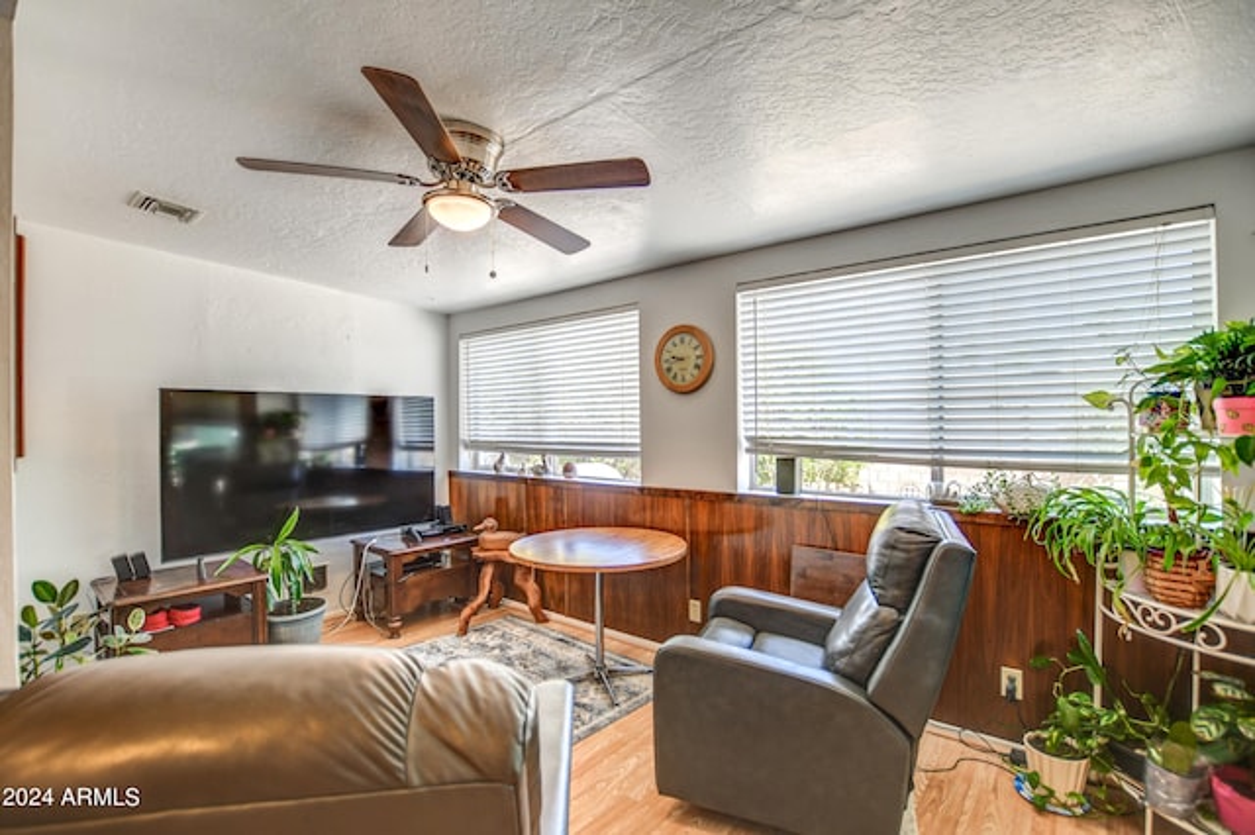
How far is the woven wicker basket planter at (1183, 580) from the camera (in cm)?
158.5
